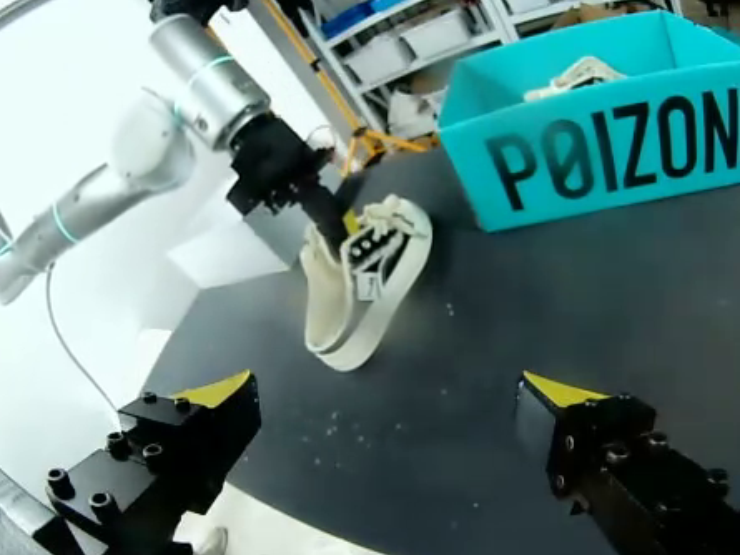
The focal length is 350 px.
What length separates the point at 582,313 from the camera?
0.946 feet

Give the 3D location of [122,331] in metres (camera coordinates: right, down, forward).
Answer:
(-1.165, 0.269, 1.341)

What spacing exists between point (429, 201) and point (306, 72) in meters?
2.177

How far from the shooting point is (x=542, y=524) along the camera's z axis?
0.192 m

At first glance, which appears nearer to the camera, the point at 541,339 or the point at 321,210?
the point at 541,339

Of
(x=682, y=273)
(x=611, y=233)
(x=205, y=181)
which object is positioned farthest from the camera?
(x=205, y=181)

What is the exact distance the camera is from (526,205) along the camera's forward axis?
0.381 meters

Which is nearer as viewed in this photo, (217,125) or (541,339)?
(541,339)

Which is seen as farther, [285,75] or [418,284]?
[285,75]

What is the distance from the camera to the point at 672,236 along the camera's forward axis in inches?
10.40

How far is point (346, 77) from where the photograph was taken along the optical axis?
7.469 feet

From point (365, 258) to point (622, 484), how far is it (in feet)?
1.239

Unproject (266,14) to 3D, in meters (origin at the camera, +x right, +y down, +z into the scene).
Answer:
(-0.737, -1.769, 1.822)

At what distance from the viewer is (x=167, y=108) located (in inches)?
12.62

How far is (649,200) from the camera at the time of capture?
1.005 ft

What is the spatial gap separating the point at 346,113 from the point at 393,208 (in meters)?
2.065

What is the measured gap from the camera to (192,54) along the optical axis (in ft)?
0.999

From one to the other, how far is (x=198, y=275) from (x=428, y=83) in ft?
7.718

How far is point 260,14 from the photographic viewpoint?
5.978 ft

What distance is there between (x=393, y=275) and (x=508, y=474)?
0.270 meters

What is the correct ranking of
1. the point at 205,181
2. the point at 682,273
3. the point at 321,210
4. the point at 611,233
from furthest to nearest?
the point at 205,181 → the point at 321,210 → the point at 611,233 → the point at 682,273

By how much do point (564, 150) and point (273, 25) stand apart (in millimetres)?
2405

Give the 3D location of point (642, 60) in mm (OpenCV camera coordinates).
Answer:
(451, -356, 365)
